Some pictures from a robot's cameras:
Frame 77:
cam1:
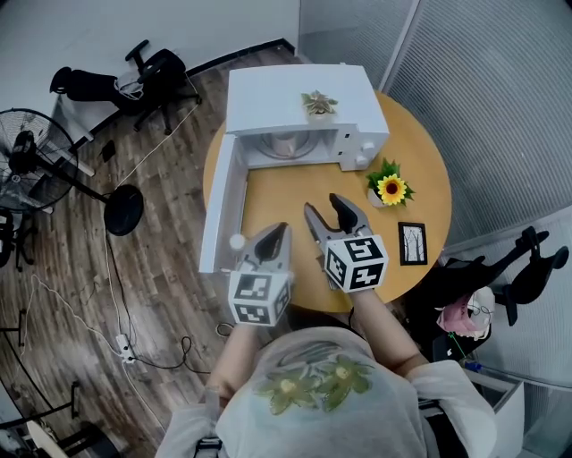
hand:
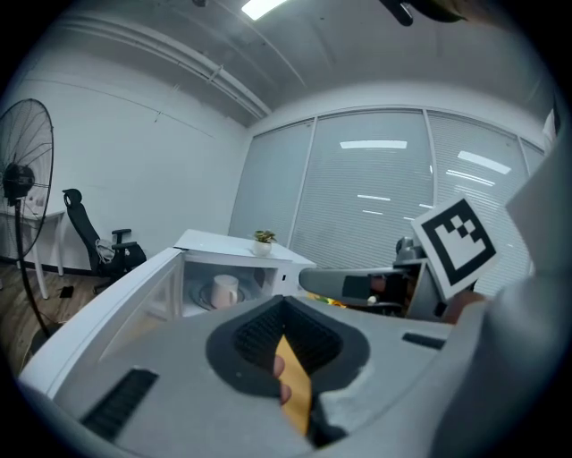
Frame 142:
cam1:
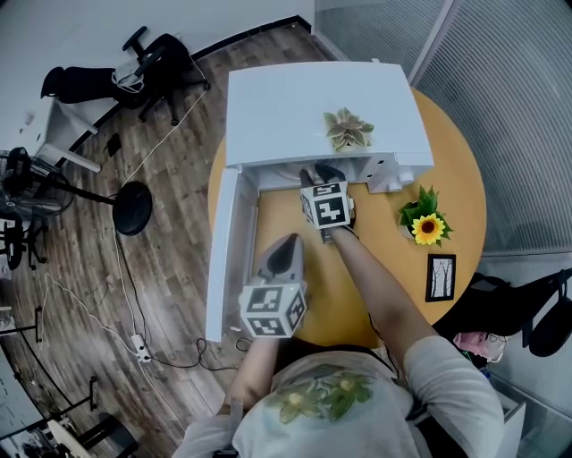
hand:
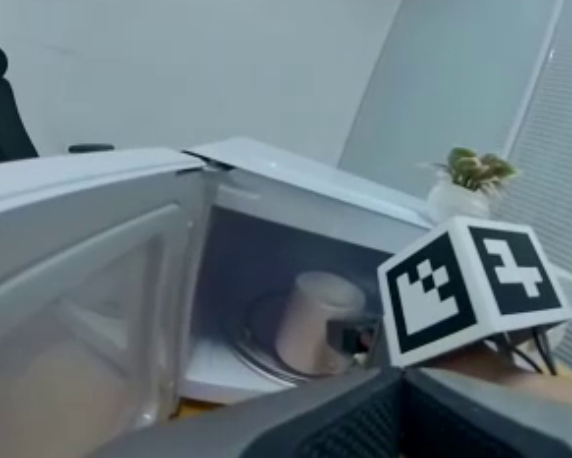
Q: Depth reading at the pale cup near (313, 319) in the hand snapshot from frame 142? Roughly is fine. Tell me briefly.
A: Roughly 0.3 m from the viewpoint.
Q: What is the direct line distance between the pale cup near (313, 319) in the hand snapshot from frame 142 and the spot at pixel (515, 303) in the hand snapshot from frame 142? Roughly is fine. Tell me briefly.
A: roughly 0.2 m
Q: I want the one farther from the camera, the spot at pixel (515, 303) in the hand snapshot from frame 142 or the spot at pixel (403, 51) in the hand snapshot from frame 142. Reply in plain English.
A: Farther: the spot at pixel (403, 51) in the hand snapshot from frame 142
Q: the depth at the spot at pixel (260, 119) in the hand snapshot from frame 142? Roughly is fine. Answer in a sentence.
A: It's about 1.8 m away.
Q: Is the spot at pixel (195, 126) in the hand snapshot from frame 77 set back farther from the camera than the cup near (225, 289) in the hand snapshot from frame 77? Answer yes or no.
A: yes
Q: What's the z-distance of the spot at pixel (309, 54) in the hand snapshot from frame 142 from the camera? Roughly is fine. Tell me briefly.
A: Approximately 1.7 m.
